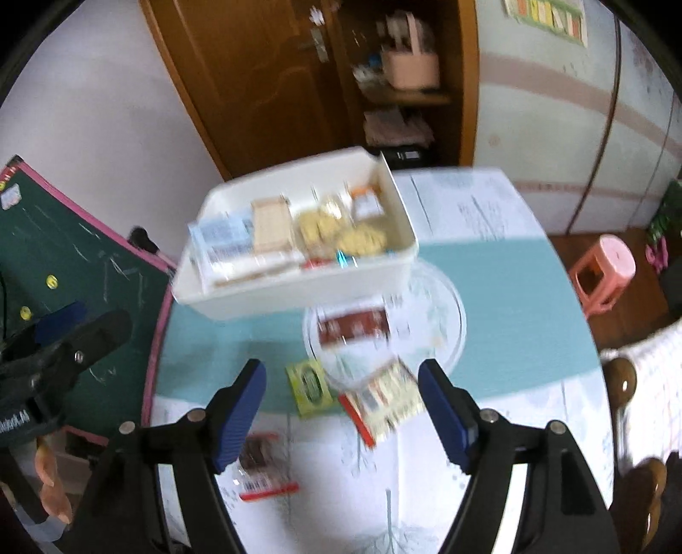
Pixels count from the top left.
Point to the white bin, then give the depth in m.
(x=294, y=289), 0.293 m
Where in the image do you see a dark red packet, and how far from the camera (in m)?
(x=354, y=328), 0.306 m
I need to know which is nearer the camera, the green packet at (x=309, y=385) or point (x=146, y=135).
the green packet at (x=309, y=385)
